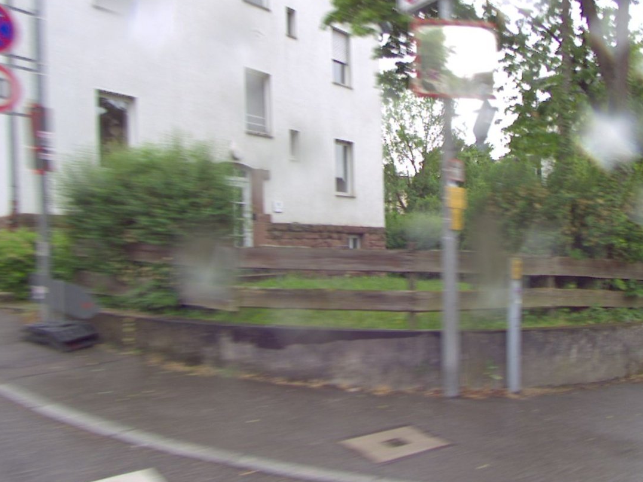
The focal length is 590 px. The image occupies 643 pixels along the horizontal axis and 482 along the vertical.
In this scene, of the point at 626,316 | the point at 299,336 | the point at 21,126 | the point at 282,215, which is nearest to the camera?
the point at 299,336

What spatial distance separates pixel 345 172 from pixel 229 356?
13333 mm

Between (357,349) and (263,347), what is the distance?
97 cm

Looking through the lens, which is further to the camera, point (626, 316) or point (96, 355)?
point (626, 316)

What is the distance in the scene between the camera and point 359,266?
21.5 feet

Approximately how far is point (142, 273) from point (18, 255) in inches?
122

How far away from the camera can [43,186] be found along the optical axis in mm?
6925

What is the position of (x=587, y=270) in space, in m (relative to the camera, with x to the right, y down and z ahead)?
(3.50, 0.36, 7.53)

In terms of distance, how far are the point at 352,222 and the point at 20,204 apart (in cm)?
940

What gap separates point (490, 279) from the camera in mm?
7912

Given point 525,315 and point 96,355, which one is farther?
point 525,315

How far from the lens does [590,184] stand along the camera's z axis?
7.88m

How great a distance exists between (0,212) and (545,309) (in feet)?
34.0

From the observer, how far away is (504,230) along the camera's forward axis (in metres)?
7.61

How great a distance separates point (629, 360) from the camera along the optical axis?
721 centimetres

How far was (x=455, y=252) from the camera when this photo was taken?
6694mm

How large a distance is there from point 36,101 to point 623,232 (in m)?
7.44

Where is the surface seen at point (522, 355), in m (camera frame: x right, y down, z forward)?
(2.18, 1.20, 6.24)

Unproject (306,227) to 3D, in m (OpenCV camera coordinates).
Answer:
(-0.38, -0.35, 16.61)

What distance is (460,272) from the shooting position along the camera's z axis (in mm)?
5859

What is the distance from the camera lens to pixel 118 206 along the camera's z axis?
24.6 feet

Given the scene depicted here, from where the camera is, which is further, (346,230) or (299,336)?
(346,230)

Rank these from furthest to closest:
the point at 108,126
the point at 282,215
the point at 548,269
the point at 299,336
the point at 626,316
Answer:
the point at 108,126
the point at 282,215
the point at 626,316
the point at 548,269
the point at 299,336
